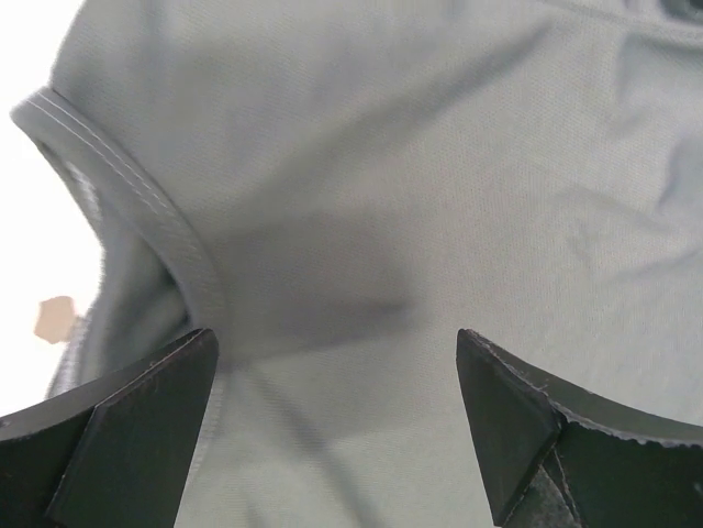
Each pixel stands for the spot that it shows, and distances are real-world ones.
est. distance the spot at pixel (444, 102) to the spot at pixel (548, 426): 11.7 centimetres.
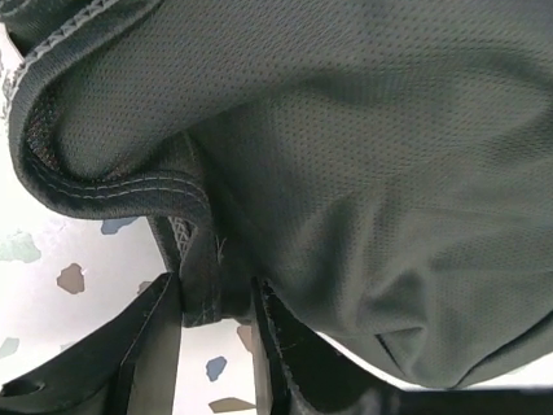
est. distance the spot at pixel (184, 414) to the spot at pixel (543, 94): 15.6 centimetres.
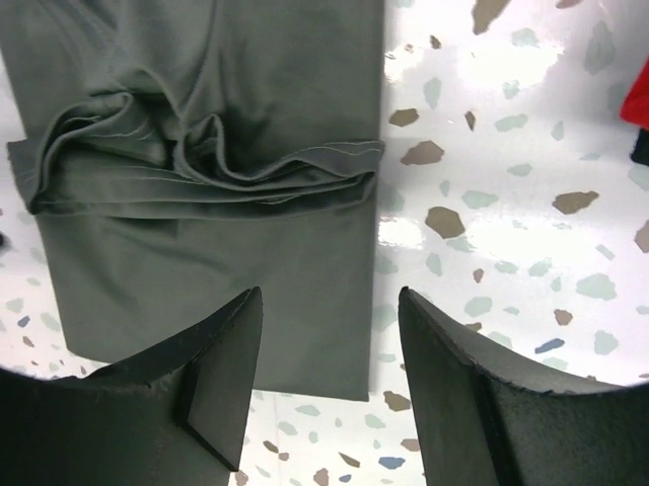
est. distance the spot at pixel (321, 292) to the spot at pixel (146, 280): 11.5 centimetres.
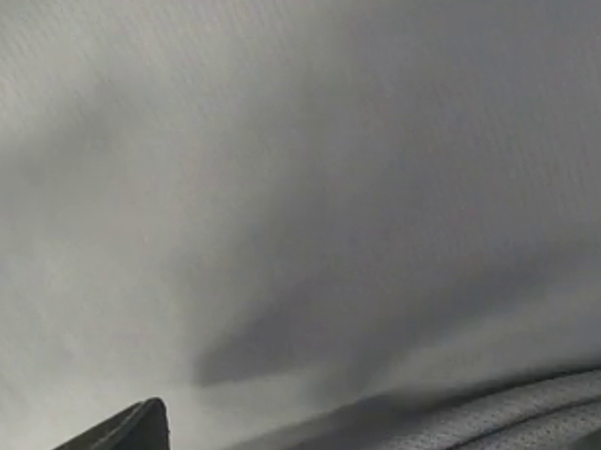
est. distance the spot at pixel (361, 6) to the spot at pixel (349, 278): 4.8 centimetres.
